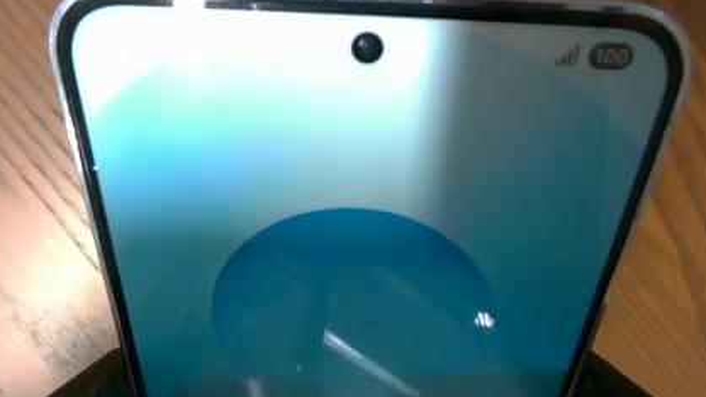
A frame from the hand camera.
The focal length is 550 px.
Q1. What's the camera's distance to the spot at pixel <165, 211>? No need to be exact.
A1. 7 cm

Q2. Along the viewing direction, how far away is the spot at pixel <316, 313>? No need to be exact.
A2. 8 cm

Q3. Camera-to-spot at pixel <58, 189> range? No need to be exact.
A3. 22 cm

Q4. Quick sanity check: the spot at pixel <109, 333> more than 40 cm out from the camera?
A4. No

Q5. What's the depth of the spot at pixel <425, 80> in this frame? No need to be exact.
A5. 6 cm

